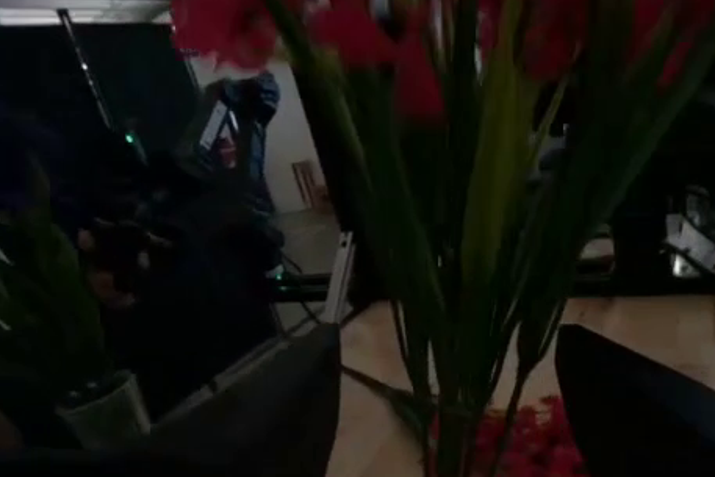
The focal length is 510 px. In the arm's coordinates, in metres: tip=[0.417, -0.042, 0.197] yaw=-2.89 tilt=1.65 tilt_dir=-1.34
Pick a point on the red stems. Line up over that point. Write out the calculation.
Red stems: at (446, 286)
Going straight down, the gripper lands: below the picture
Offset right in the picture ~ 0.001 m
Offset up in the picture ~ 0.008 m
Picture right, in the arm's axes = (cos(yaw), sin(yaw)) = (cos(-2.89), sin(-2.89)) = (-0.969, -0.249)
Picture up, in the arm's axes = (-sin(yaw), cos(yaw)) = (0.249, -0.969)
Move = offset right * picture right + offset up * picture up = 0.001 * (-0.969, -0.249) + 0.008 * (0.249, -0.969) = (0.001, -0.008) m
New position = tip + move = (0.417, -0.042) + (0.001, -0.008) = (0.418, -0.050) m
Distance to move = sqrt(0.001**2 + (-0.008)**2) = 0.008 m
Lined up before the move (within 0.02 m)? 0.008 < 0.02, so yes
